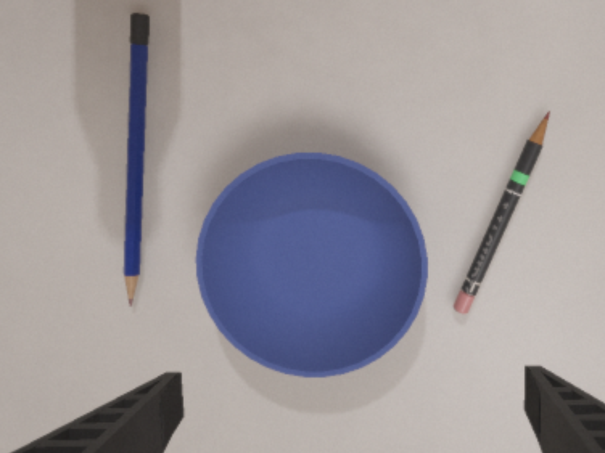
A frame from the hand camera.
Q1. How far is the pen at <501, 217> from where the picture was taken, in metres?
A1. 0.296 metres or so.

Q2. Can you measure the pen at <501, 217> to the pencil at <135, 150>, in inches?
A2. Around 7.2 inches, point to point.

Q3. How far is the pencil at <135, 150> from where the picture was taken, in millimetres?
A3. 318 millimetres.

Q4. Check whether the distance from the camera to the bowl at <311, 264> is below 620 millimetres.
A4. Yes.

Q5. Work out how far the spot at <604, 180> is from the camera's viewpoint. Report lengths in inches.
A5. Roughly 11.5 inches.

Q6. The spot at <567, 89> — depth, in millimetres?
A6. About 286 millimetres from the camera.

